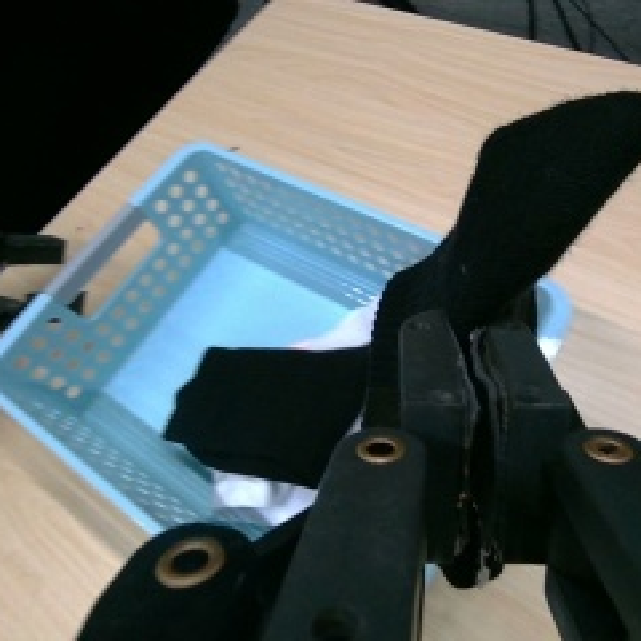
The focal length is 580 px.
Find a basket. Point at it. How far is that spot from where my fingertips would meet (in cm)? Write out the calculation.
Where the fingertips would meet: at (453, 353), depth ~ 11.2 cm
Basket: at (273, 257), depth ~ 44.3 cm
Ahead = object depth - fingertip depth = 44.3 - 11.2 = 33.1 cm
Right of the fingertips ~ -11.1 cm
Down from the fingertips ~ -5.4 cm
Straight-line distance = sqrt(ahead**2 + right**2 + down**2) = sqrt(33.1**2 + (-11.1)**2 + (-5.4)**2) = 35.3 cm
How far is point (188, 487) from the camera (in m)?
0.368
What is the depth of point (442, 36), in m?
0.541
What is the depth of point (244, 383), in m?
0.362
